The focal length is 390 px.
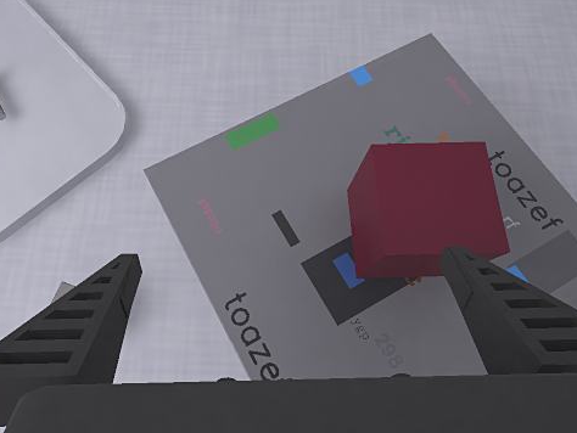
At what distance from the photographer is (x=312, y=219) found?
0.209 meters

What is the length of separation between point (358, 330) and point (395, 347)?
1.9 centimetres

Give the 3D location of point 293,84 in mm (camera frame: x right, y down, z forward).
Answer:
(4, -111, 337)

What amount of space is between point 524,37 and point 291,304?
0.337 metres

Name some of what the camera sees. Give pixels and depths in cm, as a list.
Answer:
- cube (423, 208): 16.3 cm
- box (298, 242): 20.5 cm

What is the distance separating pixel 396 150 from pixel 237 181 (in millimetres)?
85

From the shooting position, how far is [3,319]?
0.256 meters

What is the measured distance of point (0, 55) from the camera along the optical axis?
32.4cm

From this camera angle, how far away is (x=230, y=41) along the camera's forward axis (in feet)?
1.141

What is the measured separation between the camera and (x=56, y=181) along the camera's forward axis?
0.290 meters

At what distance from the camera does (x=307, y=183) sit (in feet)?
0.710

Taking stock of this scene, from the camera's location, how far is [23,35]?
0.333m

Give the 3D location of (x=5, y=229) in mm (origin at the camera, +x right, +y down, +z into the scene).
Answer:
(-203, 9, 268)

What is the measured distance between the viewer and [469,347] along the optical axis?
7.61 inches
